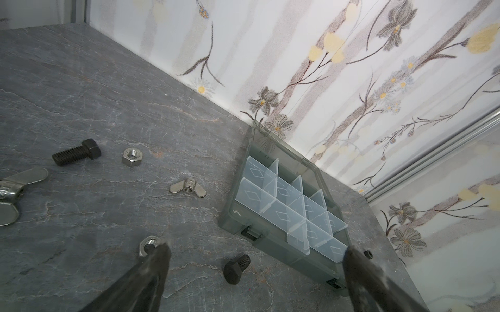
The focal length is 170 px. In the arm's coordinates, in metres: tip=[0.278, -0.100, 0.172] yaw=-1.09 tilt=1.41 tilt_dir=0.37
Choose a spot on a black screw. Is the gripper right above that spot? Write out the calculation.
Black screw: pixel (68, 156)
Going straight down, the gripper lands: below the image
Error right in the image: about -0.161 m
Error up in the image: about 0.121 m
Image right, in the arm's axes = (cos(yaw), sin(yaw)) = (cos(-1.09), sin(-1.09)) = (0.462, -0.887)
Image up, in the arm's axes = (-sin(yaw), cos(yaw)) = (0.887, 0.462)
Move = error right * image right + error up * image up = -0.161 * (0.462, -0.887) + 0.121 * (0.887, 0.462) = (0.033, 0.199) m
Goal = tip + move = (0.278, -0.100) + (0.033, 0.199) = (0.311, 0.099) m
Length of the move = sqrt(0.033^2 + 0.199^2) = 0.202 m
Lined up (within 0.02 m)? 0.202 >= 0.02, so no
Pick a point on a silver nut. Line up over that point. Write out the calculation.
Silver nut: pixel (132, 155)
Going straight down, the gripper lands: below the image
Error right in the image: about -0.112 m
Error up in the image: about 0.169 m
Image right, in the arm's axes = (cos(yaw), sin(yaw)) = (cos(-1.09), sin(-1.09)) = (0.462, -0.887)
Image up, in the arm's axes = (-sin(yaw), cos(yaw)) = (0.887, 0.462)
Move = error right * image right + error up * image up = -0.112 * (0.462, -0.887) + 0.169 * (0.887, 0.462) = (0.098, 0.177) m
Goal = tip + move = (0.278, -0.100) + (0.098, 0.177) = (0.376, 0.077) m
Length of the move = sqrt(0.098^2 + 0.177^2) = 0.202 m
Already lined up (within 0.02 m)? 0.202 >= 0.02, so no
